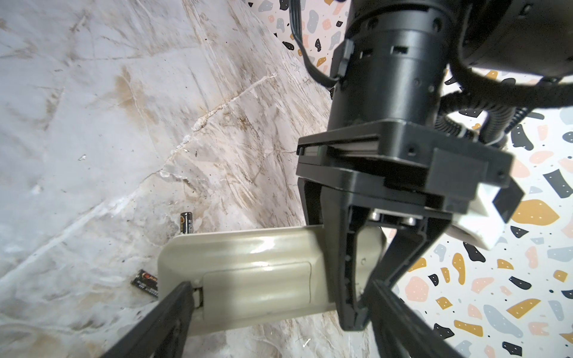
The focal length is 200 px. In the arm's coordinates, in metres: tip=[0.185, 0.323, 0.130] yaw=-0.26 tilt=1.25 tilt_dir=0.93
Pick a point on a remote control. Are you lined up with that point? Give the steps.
Remote control: at (257, 272)
Going straight down, the gripper lands at: (261, 294)
Error right in the image ~ -0.005 m
Error up in the image ~ 0.009 m
Image right, in the arm's axes = (cos(yaw), sin(yaw)) = (cos(-0.26), sin(-0.26)) = (0.966, -0.257)
Image up, in the arm's axes = (-sin(yaw), cos(yaw)) = (0.257, 0.966)
Move = error right * image right + error up * image up = -0.005 * (0.966, -0.257) + 0.009 * (0.257, 0.966) = (-0.003, 0.010) m
Target = tip + move = (0.185, 0.323) + (-0.003, 0.010) = (0.182, 0.333) m
Distance to move = sqrt((-0.003)**2 + 0.010**2) = 0.010 m
Lined up (within 0.02 m)? 0.010 < 0.02, so yes
